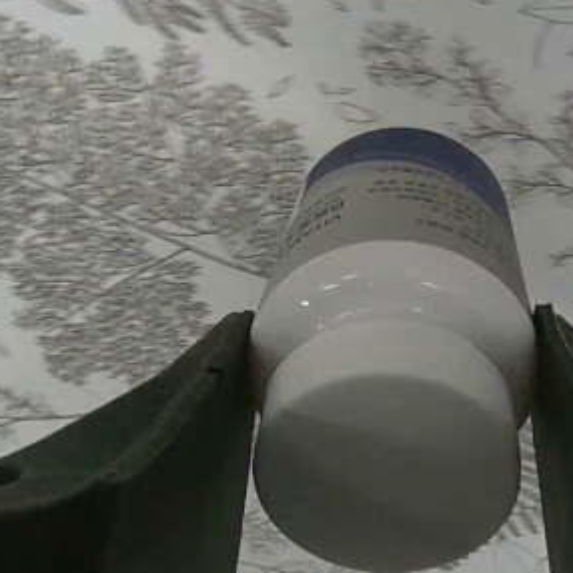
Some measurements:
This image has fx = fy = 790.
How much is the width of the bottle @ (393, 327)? 1.7 in.
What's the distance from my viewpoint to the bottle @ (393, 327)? 4.3 in.
